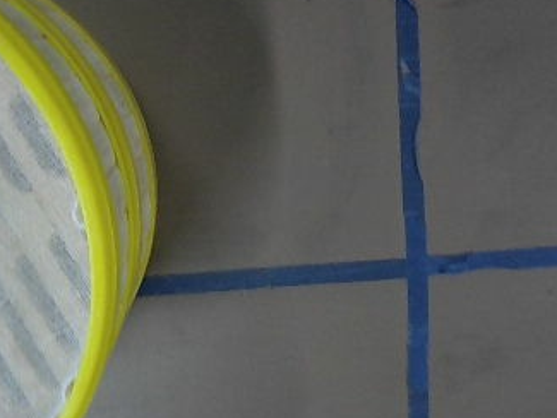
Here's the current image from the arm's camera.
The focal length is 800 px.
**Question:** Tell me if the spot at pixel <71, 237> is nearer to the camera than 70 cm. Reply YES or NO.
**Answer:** YES.

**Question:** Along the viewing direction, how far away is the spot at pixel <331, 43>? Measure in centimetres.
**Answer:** 37.7 cm.

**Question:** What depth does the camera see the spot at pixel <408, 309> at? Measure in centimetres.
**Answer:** 40.2 cm.

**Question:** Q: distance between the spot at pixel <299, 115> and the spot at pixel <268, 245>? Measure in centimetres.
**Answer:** 6.6 cm.

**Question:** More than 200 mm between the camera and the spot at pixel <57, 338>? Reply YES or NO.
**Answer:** YES.

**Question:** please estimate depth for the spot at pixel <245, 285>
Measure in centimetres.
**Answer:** 40.0 cm.

